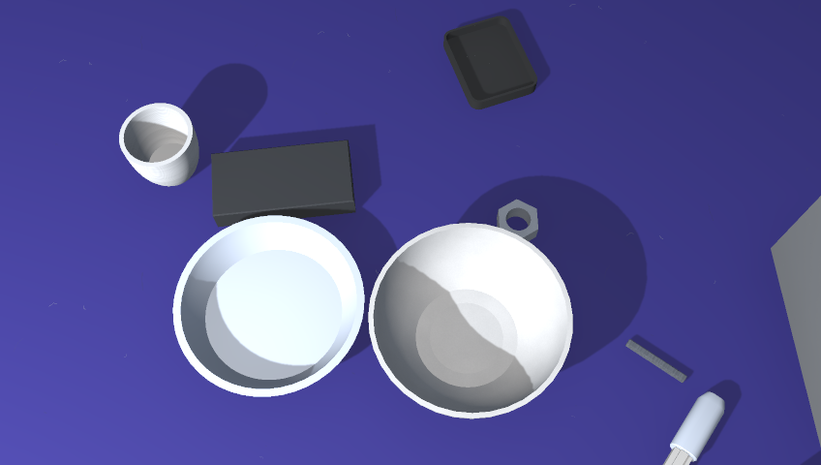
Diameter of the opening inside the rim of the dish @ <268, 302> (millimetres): 110
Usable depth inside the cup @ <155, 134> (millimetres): 39
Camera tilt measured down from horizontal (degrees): 66
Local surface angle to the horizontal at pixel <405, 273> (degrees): 65
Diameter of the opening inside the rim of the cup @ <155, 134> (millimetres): 42
